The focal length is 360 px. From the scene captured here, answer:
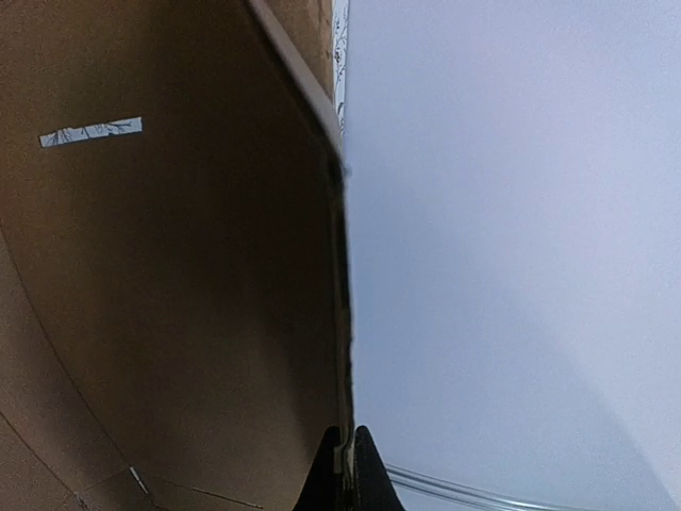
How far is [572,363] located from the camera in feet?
1.568

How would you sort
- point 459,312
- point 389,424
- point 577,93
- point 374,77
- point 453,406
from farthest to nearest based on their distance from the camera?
point 389,424 > point 453,406 > point 459,312 > point 374,77 > point 577,93

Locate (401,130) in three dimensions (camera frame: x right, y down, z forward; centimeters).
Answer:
(8.5, -17.7, 49.6)

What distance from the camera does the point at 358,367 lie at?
0.658 metres

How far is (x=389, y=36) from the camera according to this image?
45.8 cm

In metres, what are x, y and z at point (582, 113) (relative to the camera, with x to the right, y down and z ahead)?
(0.315, -0.184, 0.380)

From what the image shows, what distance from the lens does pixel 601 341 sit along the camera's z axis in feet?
1.471

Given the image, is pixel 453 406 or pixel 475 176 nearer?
pixel 475 176

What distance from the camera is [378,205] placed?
547 mm

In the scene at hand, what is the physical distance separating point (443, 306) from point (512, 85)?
13.42 inches

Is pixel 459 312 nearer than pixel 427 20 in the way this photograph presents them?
No

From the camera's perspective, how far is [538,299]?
0.478m

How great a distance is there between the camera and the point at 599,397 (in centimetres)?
46.8

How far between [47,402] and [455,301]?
52.3 cm

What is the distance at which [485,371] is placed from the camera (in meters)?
0.548

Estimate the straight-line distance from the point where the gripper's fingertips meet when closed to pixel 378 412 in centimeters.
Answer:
63.8

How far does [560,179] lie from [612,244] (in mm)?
121

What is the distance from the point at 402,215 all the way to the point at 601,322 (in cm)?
35.1

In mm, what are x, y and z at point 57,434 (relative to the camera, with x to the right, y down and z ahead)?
(-210, 134, 187)

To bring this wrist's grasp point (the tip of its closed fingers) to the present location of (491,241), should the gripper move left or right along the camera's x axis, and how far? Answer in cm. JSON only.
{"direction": "right", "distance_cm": 21.0}

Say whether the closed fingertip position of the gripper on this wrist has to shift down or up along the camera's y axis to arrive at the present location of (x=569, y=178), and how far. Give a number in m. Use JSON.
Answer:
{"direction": "up", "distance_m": 0.153}

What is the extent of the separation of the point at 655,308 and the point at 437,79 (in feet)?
1.537

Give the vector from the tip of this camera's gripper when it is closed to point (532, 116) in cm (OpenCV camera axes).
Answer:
(25.1, -23.4, 31.9)

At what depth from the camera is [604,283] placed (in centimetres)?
42.7

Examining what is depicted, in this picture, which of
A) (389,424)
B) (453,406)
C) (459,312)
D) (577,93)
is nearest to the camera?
(577,93)

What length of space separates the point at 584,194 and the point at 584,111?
112mm

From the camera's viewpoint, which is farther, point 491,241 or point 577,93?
point 491,241
